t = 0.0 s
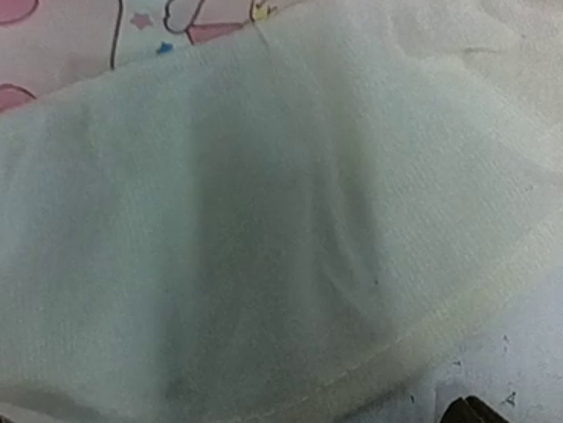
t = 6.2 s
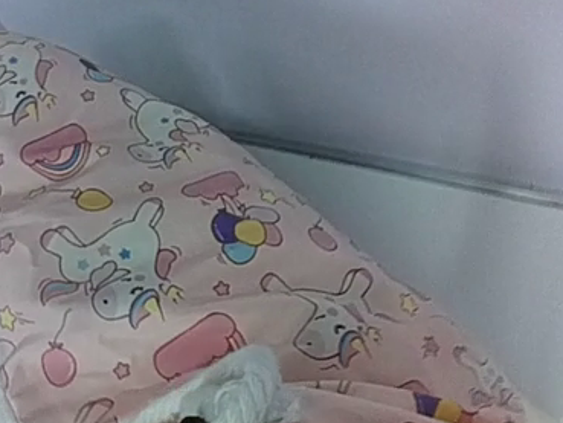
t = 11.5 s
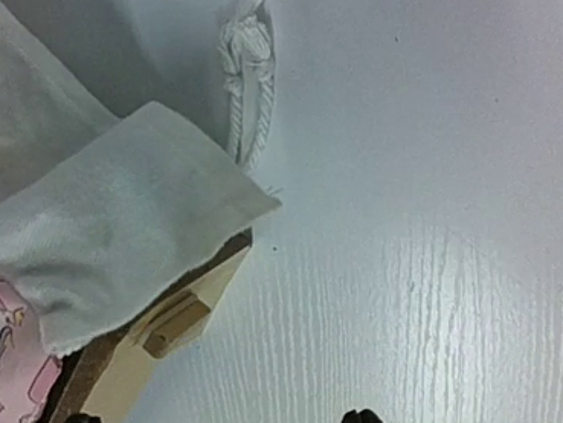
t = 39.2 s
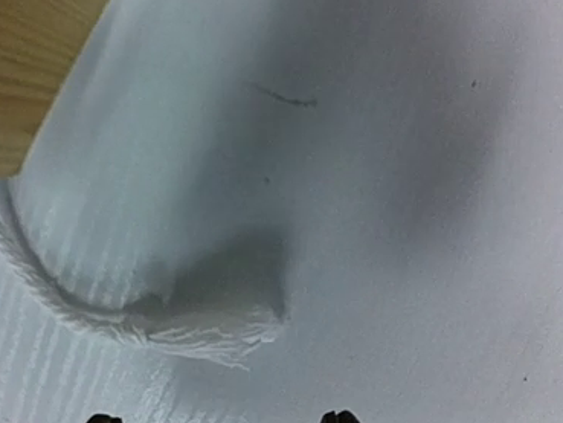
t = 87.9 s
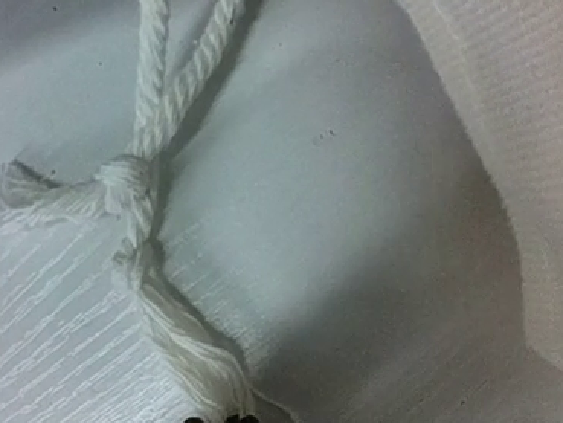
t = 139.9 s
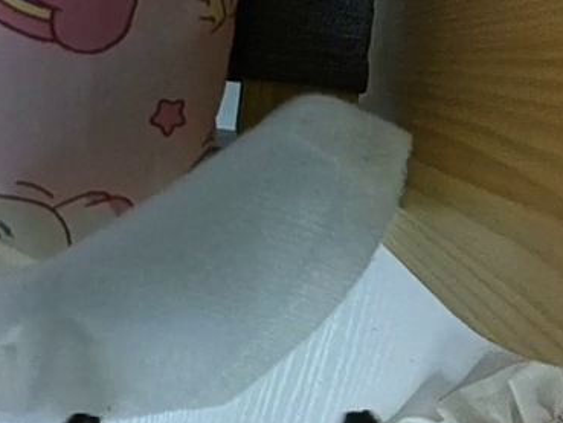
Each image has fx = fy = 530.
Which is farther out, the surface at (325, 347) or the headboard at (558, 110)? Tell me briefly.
Farther: the surface at (325, 347)
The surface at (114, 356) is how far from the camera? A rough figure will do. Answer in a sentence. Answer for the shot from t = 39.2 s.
It's about 13 centimeters away.
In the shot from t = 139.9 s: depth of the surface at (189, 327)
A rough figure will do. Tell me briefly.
9 centimeters.
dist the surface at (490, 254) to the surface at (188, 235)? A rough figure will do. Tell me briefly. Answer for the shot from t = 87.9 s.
6 centimeters
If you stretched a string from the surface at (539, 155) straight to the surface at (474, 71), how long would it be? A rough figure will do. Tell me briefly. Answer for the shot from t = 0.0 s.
Roughly 3 centimeters.
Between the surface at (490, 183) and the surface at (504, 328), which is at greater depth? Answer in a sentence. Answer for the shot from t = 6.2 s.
That's the surface at (490, 183).
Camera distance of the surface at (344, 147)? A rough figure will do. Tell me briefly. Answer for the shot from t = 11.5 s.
Somewhere near 24 centimeters.
